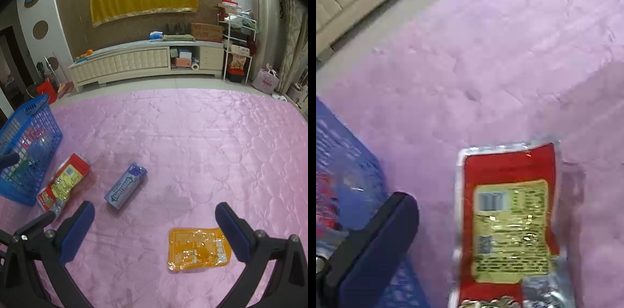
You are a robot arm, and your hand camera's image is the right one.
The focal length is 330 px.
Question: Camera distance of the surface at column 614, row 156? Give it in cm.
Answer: 21.0 cm

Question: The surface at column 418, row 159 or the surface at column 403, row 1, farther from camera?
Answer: The surface at column 403, row 1

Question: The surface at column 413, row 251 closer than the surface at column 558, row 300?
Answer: No

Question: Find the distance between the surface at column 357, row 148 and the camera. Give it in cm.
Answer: 27.3 cm

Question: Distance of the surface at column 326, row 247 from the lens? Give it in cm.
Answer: 14.7 cm

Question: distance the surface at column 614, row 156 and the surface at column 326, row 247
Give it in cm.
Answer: 18.5 cm

